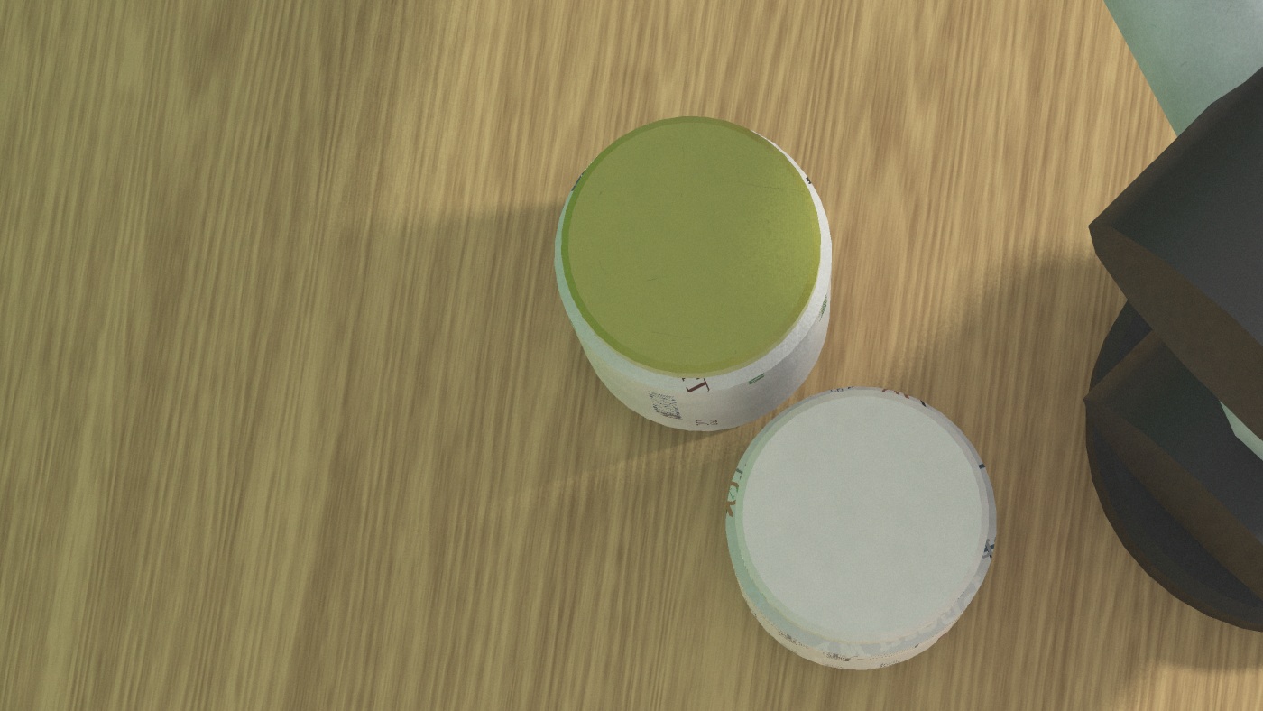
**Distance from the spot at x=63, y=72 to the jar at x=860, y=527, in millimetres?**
~294 mm

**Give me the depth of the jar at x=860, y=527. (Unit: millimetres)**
~1002 mm

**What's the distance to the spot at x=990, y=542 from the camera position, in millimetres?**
~1018 mm

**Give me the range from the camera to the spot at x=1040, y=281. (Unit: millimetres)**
~1119 mm

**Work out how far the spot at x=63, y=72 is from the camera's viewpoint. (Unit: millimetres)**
~1139 mm

